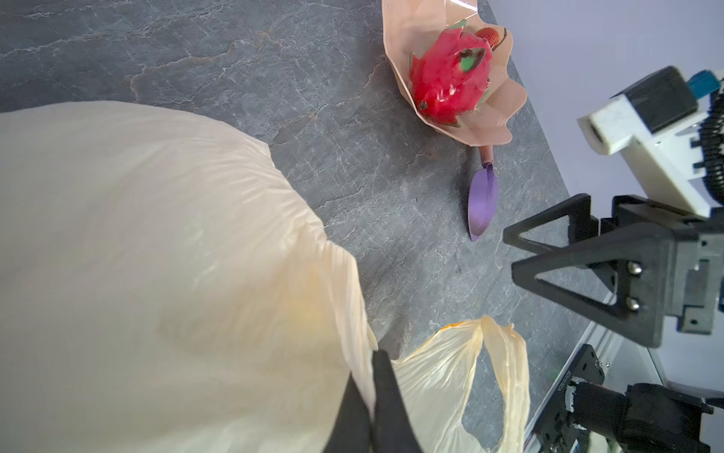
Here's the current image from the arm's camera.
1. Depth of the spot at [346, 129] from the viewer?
~0.322 m
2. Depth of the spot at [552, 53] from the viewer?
~0.486 m
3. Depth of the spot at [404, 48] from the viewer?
~0.359 m
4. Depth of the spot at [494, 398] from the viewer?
~0.355 m
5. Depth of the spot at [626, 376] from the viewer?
~0.513 m
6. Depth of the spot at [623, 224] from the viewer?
~0.183 m
